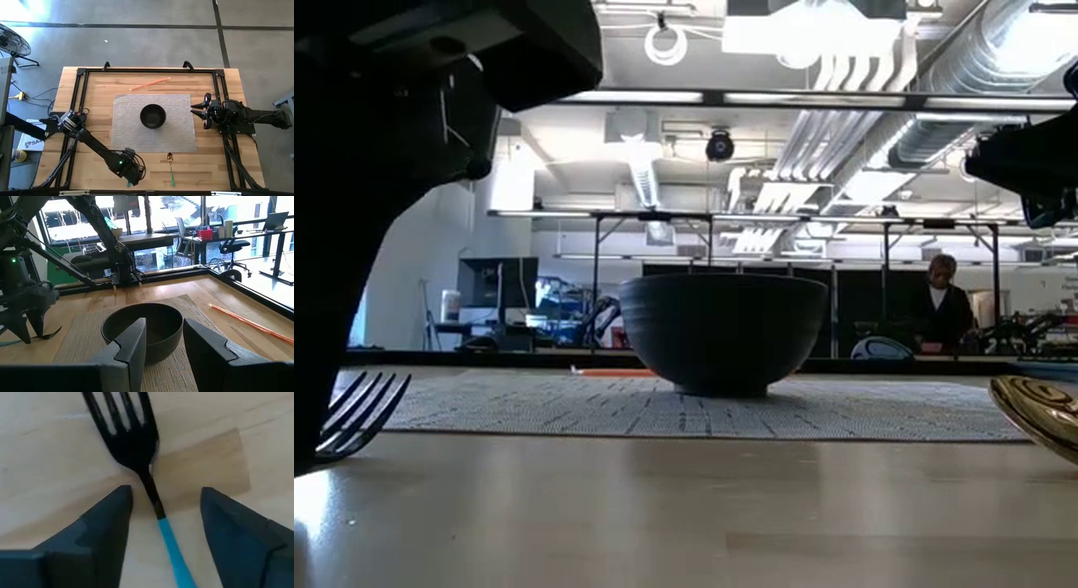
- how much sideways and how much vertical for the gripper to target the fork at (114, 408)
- left by 0.023 m; up by 0.039 m
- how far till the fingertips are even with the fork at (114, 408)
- roughly 0.007 m
